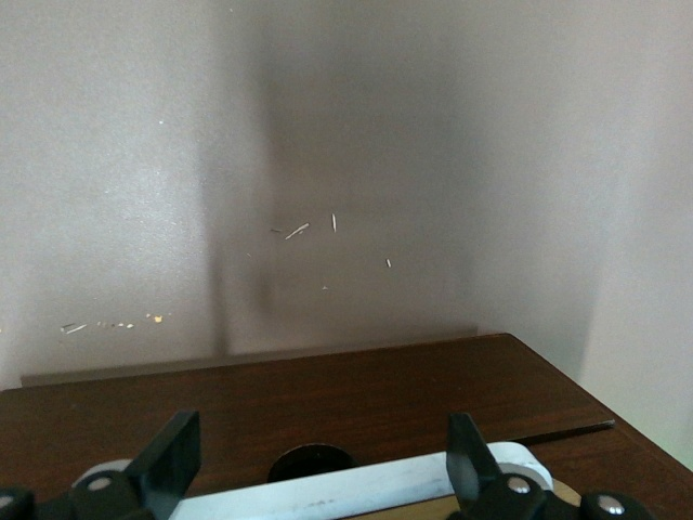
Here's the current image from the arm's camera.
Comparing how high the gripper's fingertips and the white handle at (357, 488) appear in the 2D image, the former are higher.
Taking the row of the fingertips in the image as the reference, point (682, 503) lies below it.
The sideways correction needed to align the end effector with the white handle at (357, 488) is 0.013 m to the right.
